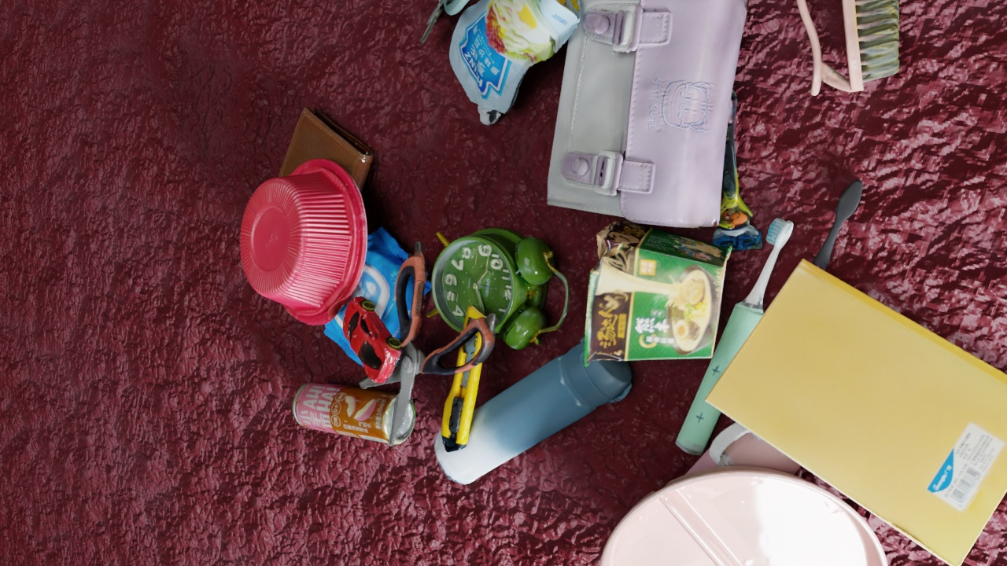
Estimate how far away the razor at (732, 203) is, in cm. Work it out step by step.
Opposite edges: (734, 92), (733, 250)
Actual size across the view ≈ 13.7 cm
Size in the image = √((734 − 733)² + (250 − 92)²) = 158 px
Focal length ≈ 720 px
Depth = focal length × actual size / size in the image = 720 × 13.7 / 158 = 62.4 cm
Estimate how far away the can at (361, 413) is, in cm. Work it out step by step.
Opposite edges: (292, 401), (415, 424)
Actual size across the view ≈ 14.6 cm
Size in the image = √((415 − 292)² + (424 − 401)²) = 125 px
Depth = focal length × actual size / size in the image = 720 × 14.6 / 125 = 84.1 cm
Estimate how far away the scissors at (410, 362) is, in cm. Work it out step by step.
Opposite edges: (389, 423), (496, 318)
Actual size across the view ≈ 15.3 cm
Size in the image = √((496 − 389)² + (423 − 318)²) = 150 px
Depth = focal length × actual size / size in the image = 720 × 15.3 / 150 = 73.4 cm
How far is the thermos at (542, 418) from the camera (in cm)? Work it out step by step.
Opposite edges: (439, 465), (627, 362)
Actual size across the view ≈ 21.5 cm
Size in the image = √((627 − 439)² + (465 − 362)²) = 214 px
Depth = focal length × actual size / size in the image = 720 × 21.5 / 214 = 72.3 cm
